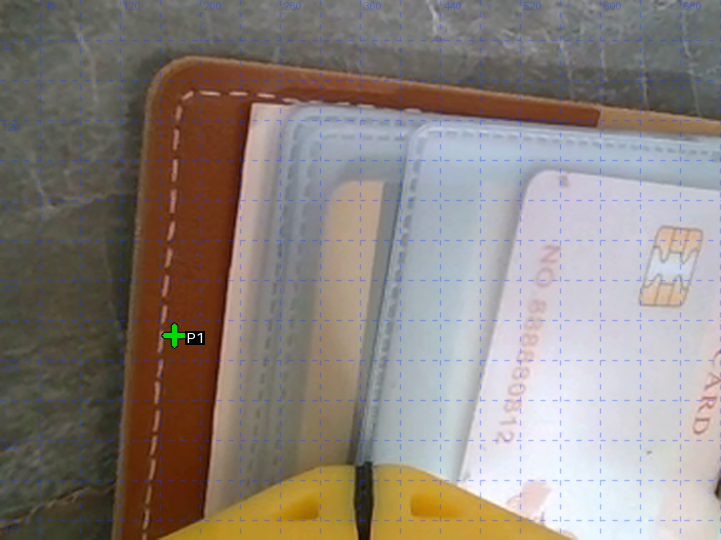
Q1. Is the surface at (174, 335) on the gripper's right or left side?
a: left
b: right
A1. a

